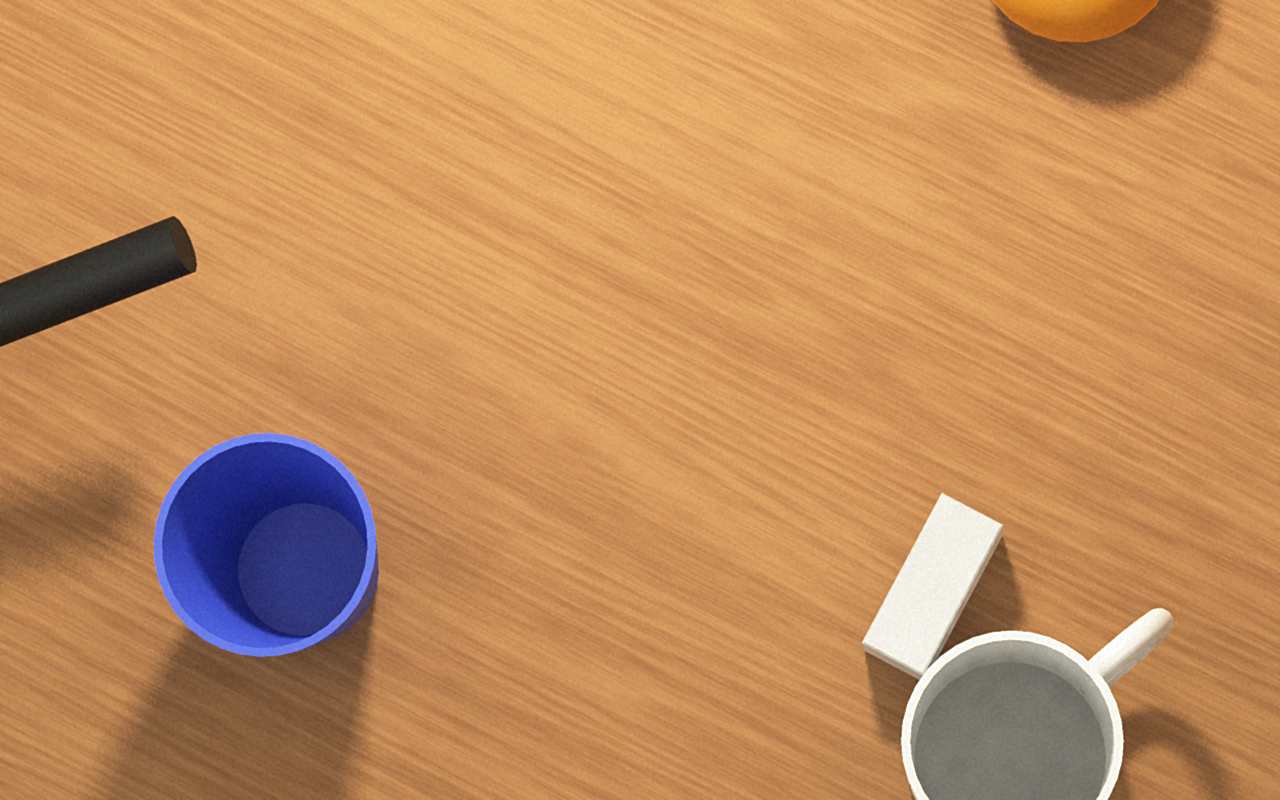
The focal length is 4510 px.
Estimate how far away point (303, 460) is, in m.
1.633
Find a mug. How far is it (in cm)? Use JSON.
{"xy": [1022, 717], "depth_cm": 167.5}
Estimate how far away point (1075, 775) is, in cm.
167.1
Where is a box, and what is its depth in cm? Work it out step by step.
Pixel: (933, 587)
Opposite edges: (892, 664), (973, 510)
Size in the image = √((973 − 892)² + (664 − 510)²) = 174 px
Real size ≈ 6.4 cm
Depth = focal length × real size ÷ size in the image = 4510 × 6.4 ÷ 174 = 165.9 cm
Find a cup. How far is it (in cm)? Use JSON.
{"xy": [266, 546], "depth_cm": 170.5}
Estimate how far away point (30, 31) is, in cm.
174.2
